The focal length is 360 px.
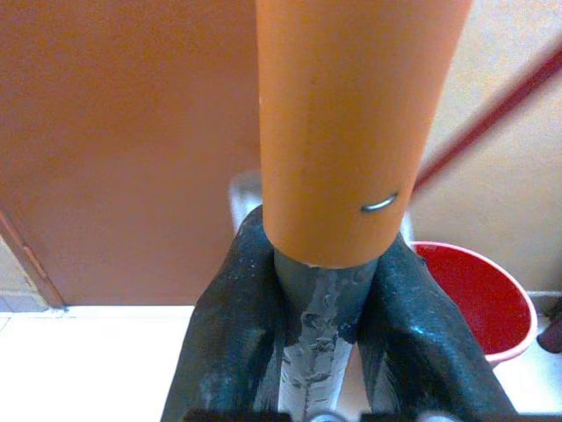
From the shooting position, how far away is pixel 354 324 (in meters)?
0.075

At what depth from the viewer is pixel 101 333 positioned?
931 millimetres

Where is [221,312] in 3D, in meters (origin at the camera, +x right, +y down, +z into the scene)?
(-0.011, 0.017, 0.062)

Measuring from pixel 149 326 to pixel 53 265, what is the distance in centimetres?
29.5

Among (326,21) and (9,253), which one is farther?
(9,253)

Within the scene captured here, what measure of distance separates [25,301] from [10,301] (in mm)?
39

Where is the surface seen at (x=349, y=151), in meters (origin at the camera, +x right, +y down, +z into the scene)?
(0.011, -0.010, 0.060)

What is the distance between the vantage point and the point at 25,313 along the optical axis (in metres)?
0.975

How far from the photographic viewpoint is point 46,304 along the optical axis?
99.7cm

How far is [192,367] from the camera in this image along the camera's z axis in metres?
0.058

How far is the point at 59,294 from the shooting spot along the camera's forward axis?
99.6 centimetres

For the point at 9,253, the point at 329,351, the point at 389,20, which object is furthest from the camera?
the point at 9,253

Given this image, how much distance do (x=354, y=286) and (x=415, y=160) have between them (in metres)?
0.025

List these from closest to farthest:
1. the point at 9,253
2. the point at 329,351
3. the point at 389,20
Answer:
the point at 389,20 < the point at 329,351 < the point at 9,253

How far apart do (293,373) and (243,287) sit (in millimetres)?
37

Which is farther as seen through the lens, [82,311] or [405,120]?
[82,311]

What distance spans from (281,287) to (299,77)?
0.039 metres

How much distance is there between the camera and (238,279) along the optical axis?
0.066 meters

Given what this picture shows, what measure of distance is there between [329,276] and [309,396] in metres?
0.049

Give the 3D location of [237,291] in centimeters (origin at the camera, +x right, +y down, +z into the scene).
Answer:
(-0.8, 1.4, 6.4)

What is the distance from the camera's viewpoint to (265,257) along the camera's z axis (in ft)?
0.233

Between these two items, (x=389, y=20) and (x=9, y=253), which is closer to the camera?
(x=389, y=20)

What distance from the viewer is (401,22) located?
0.049m
